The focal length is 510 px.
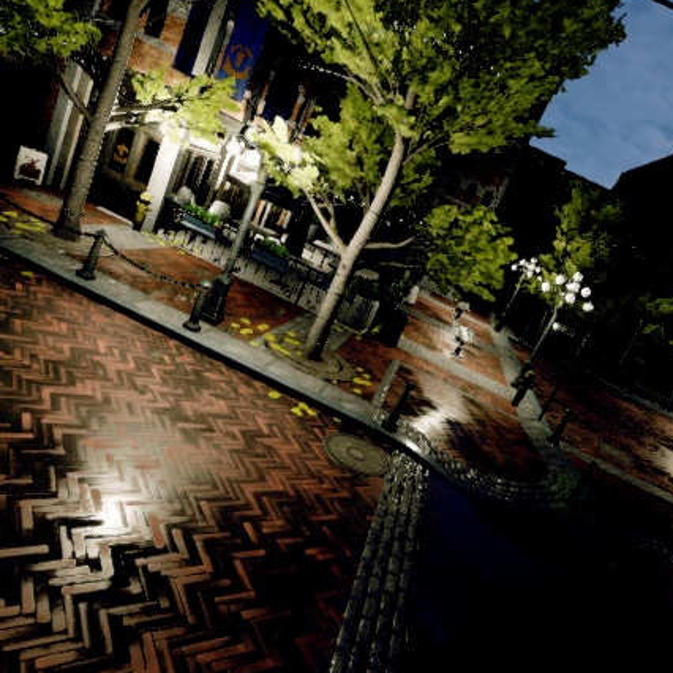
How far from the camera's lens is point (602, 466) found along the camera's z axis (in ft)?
36.8

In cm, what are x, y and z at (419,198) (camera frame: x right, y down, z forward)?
(159, -260, 938)

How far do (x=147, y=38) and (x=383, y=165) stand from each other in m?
17.0

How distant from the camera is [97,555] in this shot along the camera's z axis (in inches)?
167

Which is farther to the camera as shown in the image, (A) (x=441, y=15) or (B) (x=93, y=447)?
(A) (x=441, y=15)

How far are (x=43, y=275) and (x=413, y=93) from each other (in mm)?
6592

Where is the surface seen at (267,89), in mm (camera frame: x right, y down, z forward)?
(-2032, -7579, 15807)

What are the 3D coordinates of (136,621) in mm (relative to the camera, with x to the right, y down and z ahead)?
(-1416, 2056, 3835)

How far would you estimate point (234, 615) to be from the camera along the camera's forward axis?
416 centimetres

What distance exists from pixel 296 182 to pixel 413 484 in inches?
205

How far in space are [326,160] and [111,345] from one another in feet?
14.3

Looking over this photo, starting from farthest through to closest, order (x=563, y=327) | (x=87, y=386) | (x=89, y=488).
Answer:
1. (x=563, y=327)
2. (x=87, y=386)
3. (x=89, y=488)

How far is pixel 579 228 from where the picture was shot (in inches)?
834

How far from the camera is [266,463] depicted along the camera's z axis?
626 cm

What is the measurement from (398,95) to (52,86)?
10794 mm

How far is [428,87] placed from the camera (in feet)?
21.2

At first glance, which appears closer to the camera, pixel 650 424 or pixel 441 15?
pixel 441 15

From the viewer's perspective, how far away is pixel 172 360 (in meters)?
7.81

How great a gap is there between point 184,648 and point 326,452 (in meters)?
3.46

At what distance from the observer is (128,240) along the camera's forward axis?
1210cm

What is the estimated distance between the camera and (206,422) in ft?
21.7

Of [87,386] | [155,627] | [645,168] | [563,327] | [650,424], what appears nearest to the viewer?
[155,627]

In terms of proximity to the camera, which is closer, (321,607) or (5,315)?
(321,607)
